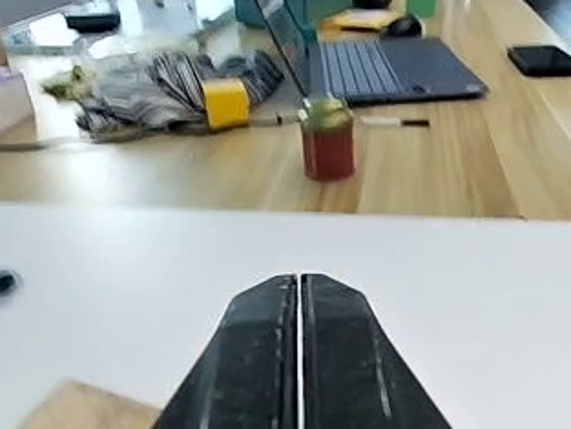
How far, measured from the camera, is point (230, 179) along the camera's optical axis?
0.585m

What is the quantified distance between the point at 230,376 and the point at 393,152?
1.894 ft

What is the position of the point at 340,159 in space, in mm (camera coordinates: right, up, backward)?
(55, 54, -558)

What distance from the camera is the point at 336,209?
0.516m

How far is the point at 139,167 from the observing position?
0.625 m

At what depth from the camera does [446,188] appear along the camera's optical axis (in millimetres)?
535

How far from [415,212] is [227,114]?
30.9 cm

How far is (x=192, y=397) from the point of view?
0.064 meters

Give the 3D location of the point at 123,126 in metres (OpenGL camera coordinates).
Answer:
(-0.209, 0.111, -0.732)

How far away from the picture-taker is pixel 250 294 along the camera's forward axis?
8.5 centimetres

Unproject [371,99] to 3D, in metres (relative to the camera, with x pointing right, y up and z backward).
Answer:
(0.116, 0.153, -0.765)

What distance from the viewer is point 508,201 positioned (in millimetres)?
504

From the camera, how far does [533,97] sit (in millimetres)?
772

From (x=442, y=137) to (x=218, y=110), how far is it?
27.4cm

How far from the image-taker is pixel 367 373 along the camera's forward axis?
0.065 metres
